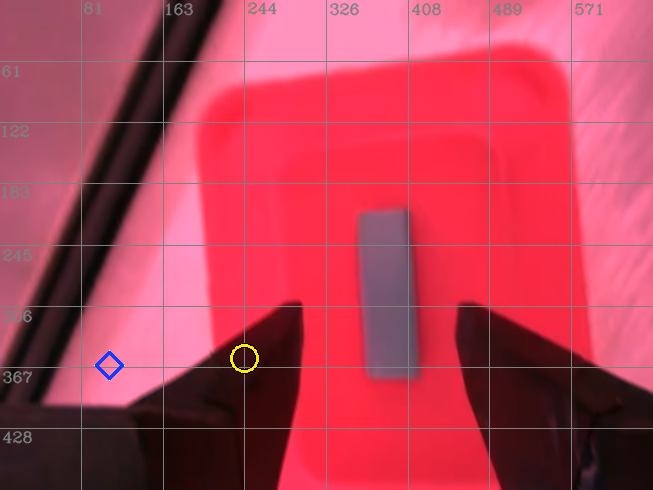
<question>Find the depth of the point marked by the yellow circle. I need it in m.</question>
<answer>0.075 meters</answer>
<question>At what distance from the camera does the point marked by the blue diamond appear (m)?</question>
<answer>0.239 meters</answer>
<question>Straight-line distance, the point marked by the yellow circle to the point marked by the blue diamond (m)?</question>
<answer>0.200 meters</answer>
